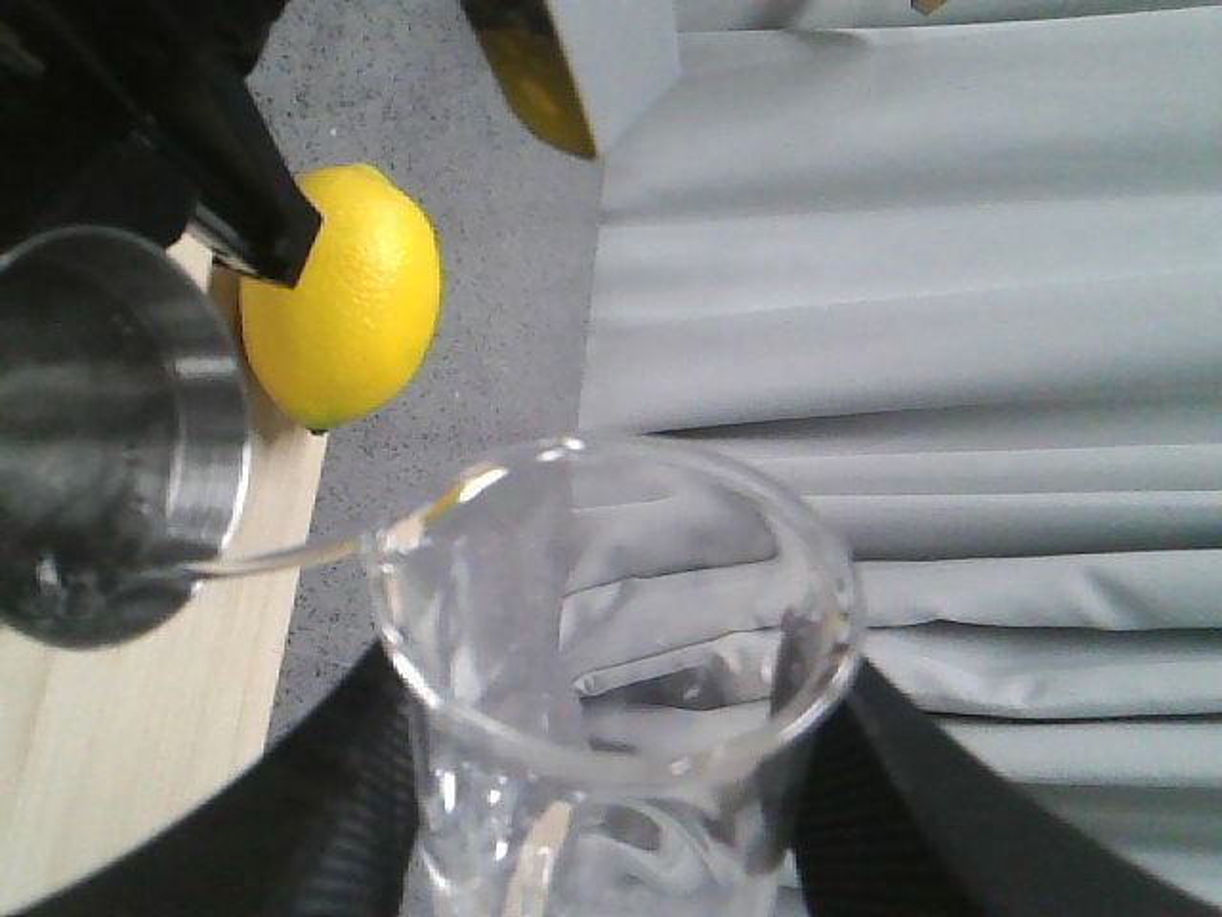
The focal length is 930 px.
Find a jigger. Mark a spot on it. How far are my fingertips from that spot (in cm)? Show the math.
Where the fingertips would meet: at (623, 691), depth ≈ 11.7 cm
Jigger: at (107, 430), depth ≈ 12.2 cm
Forward = object depth - fingertip depth = 12.2 - 11.7 = 0.5 cm
Right of the fingertips ≈ -6.7 cm
Down from the fingertips ≈ -3.3 cm
Distance = √(forward² + right² + down²) = √(0.5² + (-6.7)² + (-3.3)²) = 7.5 cm
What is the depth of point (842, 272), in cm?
72.3
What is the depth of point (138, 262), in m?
0.113
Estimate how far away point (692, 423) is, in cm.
69.6
